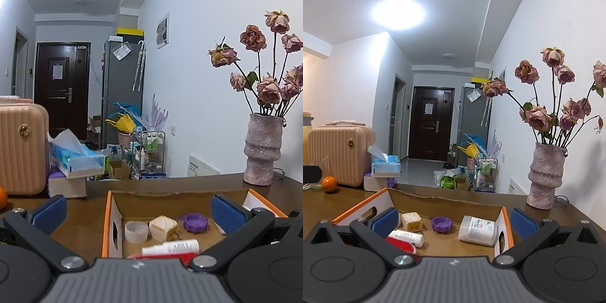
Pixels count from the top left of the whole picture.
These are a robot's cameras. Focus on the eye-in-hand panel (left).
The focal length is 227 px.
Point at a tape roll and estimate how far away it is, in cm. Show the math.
Location: (136, 230)
Edges: (123, 232), (149, 232)
Size in pixels = 149 - 123 = 26 px
Real size ≈ 4.6 cm
Distance from the camera = focal length · real size / size in pixels = 227 · 4.6 / 26 = 40.2 cm
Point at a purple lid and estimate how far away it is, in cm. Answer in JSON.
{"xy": [195, 221], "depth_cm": 43.7}
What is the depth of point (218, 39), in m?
1.278
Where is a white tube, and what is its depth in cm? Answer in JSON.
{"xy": [171, 247], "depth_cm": 34.1}
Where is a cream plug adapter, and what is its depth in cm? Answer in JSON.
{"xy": [162, 228], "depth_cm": 39.1}
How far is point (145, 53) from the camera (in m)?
3.014
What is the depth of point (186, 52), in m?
1.760
